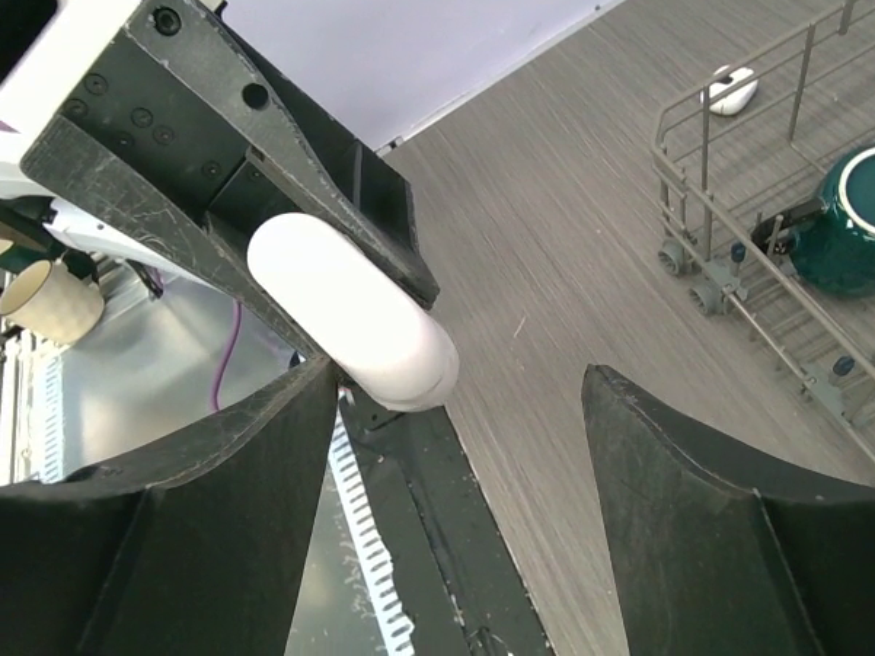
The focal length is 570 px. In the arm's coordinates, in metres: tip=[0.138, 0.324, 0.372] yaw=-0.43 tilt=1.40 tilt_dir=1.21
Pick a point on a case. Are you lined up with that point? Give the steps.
Case: at (350, 314)
Going straight down, the gripper lands at: (457, 374)
Gap right in the image: about -0.018 m
Gap up in the image: about 0.008 m
Image right, in the arm's axes = (cos(yaw), sin(yaw)) = (cos(-0.43), sin(-0.43)) = (0.909, -0.417)
Image up, in the arm's axes = (-sin(yaw), cos(yaw)) = (0.417, 0.909)
Move = gap right * image right + gap up * image up = -0.018 * (0.909, -0.417) + 0.008 * (0.417, 0.909) = (-0.013, 0.015) m
Target = tip + move = (0.138, 0.324) + (-0.013, 0.015) = (0.125, 0.339) m
Length of the move = sqrt((-0.013)^2 + 0.015^2) = 0.01985 m
Lined up (within 0.02 m)? 0.01985 < 0.02, so yes
